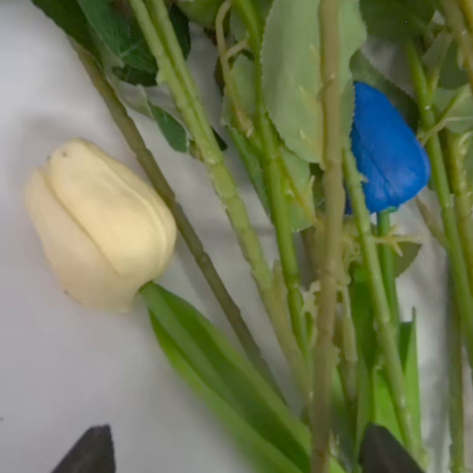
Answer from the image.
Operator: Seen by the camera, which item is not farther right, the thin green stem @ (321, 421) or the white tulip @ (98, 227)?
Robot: the white tulip
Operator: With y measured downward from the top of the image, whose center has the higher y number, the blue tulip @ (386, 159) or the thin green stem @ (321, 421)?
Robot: the thin green stem
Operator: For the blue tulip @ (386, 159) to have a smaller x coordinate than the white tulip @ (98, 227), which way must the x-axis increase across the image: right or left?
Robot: left
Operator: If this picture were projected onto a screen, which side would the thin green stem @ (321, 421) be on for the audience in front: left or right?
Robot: right
